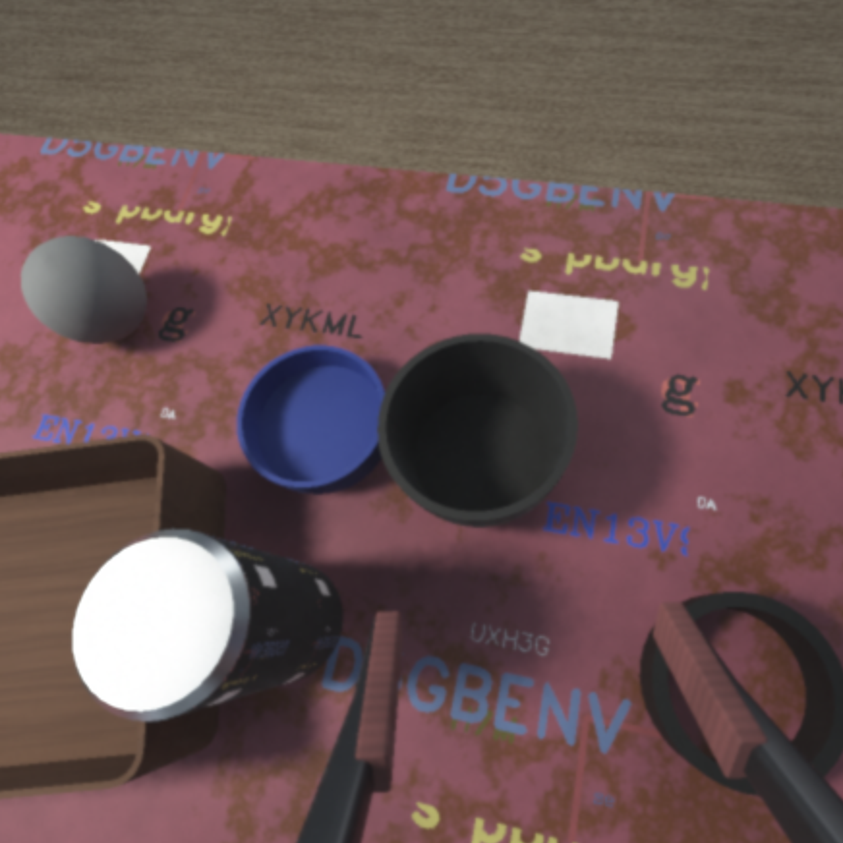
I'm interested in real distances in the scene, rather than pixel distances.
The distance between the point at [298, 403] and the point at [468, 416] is 11 cm.
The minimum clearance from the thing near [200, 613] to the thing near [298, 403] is 4 cm.
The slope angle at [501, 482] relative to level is 0°.
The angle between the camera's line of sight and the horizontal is 66°.
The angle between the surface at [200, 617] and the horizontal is 0°.
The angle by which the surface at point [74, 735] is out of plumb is 90°.
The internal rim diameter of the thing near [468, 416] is 9 cm.
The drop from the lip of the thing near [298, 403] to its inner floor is 2 cm.
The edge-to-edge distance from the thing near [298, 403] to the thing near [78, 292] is 10 cm.
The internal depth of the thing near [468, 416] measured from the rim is 5 cm.
